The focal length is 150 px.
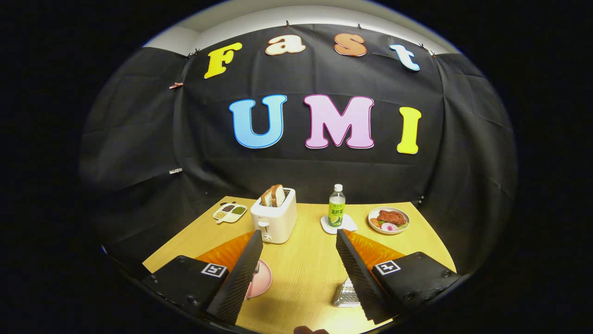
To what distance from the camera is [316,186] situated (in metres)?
0.869

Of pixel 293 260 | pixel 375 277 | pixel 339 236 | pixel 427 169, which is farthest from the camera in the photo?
pixel 427 169

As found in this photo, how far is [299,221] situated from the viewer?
0.673m

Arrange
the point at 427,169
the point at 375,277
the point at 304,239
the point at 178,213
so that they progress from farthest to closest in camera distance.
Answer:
the point at 178,213, the point at 427,169, the point at 304,239, the point at 375,277

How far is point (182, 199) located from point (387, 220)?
1351mm

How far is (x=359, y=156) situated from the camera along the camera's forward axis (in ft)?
2.550

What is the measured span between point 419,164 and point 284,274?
0.990 meters

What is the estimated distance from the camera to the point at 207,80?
0.697 metres

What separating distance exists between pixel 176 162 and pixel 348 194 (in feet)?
4.152

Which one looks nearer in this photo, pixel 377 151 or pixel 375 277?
pixel 375 277

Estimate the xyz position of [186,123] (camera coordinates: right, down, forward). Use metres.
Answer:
(-0.843, -0.418, 0.825)

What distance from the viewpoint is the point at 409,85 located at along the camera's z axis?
58.2cm

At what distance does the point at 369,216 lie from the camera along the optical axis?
61.7 centimetres

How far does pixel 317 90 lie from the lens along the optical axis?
0.675m

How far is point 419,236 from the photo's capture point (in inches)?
16.77

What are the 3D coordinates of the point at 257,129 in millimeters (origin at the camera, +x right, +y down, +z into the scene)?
(-239, -279, 787)

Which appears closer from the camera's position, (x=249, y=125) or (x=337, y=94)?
(x=337, y=94)

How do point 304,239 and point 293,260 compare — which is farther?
point 304,239

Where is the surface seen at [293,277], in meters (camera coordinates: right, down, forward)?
(-0.022, 0.355, 0.350)

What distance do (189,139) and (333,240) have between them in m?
1.151

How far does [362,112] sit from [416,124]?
37.3cm

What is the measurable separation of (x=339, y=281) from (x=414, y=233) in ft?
1.316

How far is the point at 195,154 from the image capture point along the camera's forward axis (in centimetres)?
91.6
